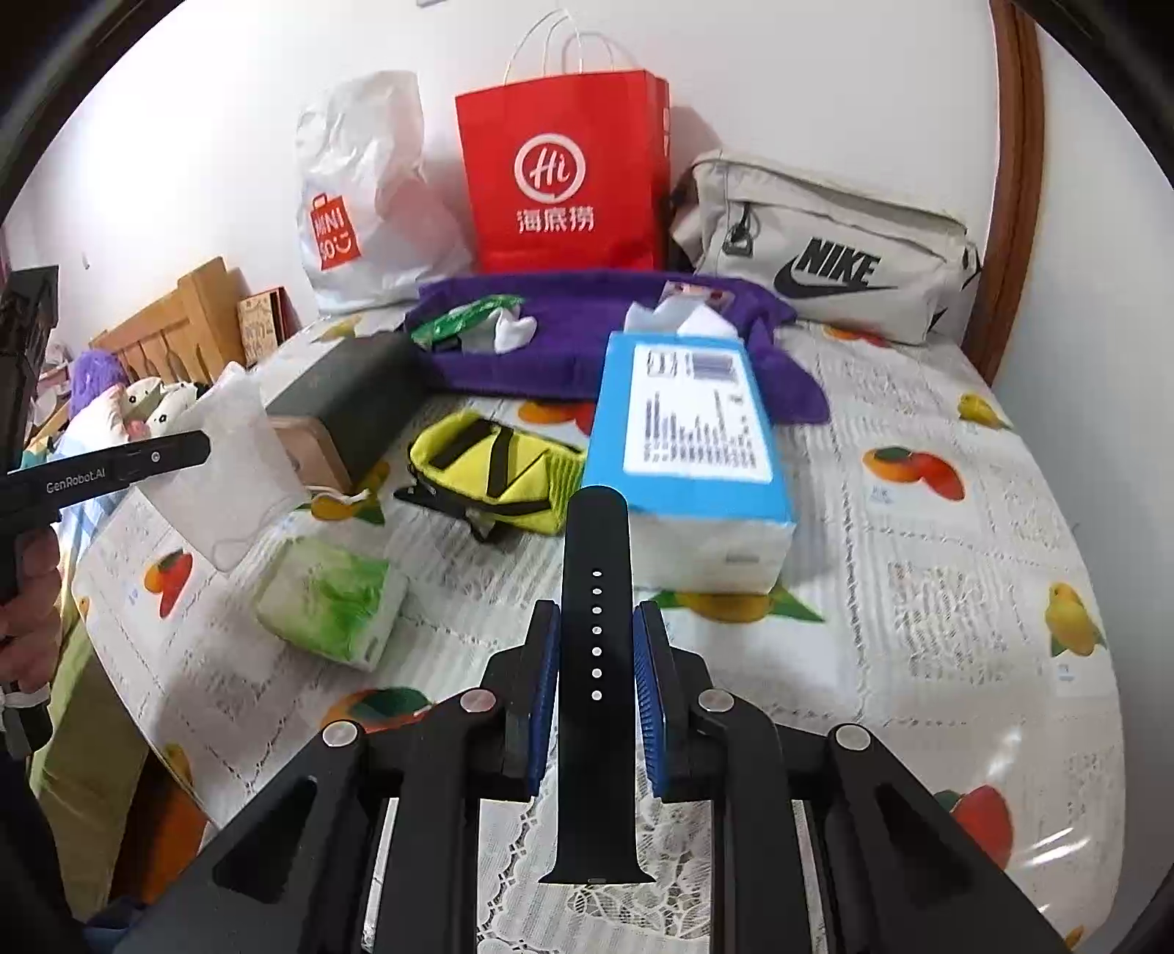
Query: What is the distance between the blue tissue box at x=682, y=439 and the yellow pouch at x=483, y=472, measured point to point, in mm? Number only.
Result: 111
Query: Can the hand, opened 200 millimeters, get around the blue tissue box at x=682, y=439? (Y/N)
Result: Y
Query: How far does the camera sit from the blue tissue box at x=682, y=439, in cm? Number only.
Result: 19.8
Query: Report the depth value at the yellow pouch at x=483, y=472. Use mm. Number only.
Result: 244
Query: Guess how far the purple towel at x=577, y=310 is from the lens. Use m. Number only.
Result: 0.444
